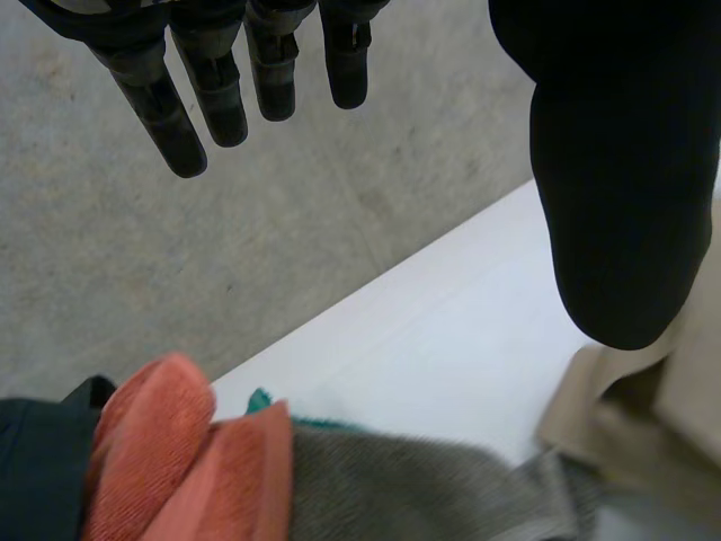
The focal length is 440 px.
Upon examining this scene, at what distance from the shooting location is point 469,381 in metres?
0.41

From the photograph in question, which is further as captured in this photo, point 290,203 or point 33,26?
point 290,203

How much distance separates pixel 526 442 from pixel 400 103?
491 millimetres

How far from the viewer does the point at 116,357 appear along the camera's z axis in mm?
545

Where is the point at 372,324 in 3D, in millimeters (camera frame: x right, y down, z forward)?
(14, 63, 562)

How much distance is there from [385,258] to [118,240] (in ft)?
1.19

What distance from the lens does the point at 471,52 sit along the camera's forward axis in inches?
26.58

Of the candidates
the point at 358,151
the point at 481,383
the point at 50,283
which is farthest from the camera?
the point at 358,151

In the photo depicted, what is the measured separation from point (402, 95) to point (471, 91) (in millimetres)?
125

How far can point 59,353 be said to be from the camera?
0.52 meters

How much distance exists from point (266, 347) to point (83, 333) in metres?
0.22

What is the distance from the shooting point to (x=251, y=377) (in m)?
0.57

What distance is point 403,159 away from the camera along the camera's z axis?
66.2cm

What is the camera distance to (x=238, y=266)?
23.15 inches

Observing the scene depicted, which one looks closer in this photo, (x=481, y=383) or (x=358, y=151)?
(x=481, y=383)

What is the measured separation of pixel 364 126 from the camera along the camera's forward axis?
2.053ft

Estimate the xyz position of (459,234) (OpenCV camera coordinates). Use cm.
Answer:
(15.1, -6.1, 68.4)

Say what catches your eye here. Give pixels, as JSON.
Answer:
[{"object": "orange cloth", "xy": [181, 463]}, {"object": "grey cloth", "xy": [406, 496]}]
